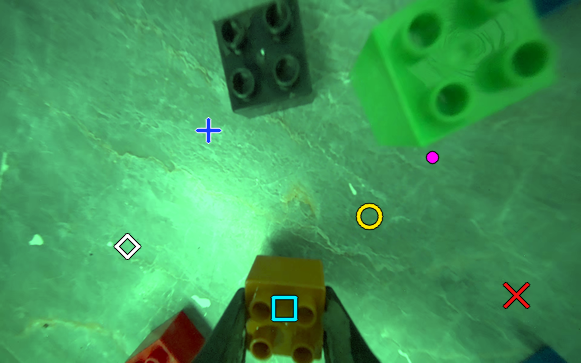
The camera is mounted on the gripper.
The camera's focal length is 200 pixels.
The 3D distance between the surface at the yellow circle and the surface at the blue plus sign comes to 8.8 cm.
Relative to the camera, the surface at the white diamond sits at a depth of 12.1 cm.
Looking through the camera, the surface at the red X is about 9.3 cm away.
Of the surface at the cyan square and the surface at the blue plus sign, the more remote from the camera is the surface at the blue plus sign.
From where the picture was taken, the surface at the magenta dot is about 8.9 cm away.
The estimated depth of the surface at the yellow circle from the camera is 9.7 cm.
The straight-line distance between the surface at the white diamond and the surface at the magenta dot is 16.8 cm.
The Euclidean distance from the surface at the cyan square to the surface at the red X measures 10.7 cm.
